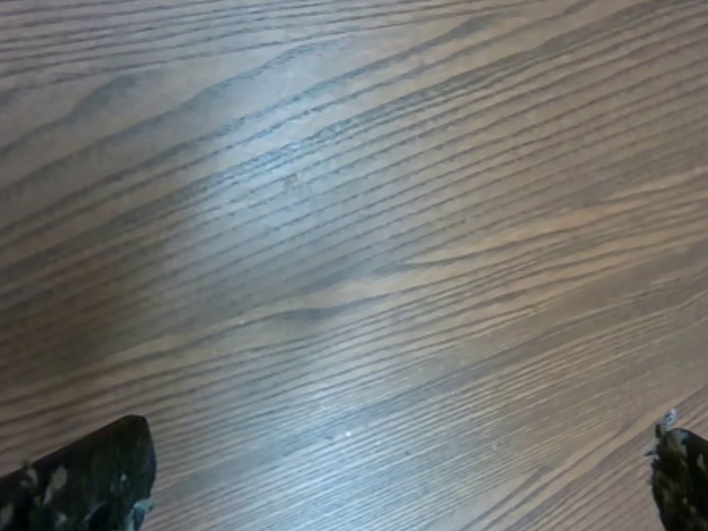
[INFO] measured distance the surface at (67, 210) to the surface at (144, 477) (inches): 7
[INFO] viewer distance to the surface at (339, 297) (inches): 11
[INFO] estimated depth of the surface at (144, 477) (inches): 4
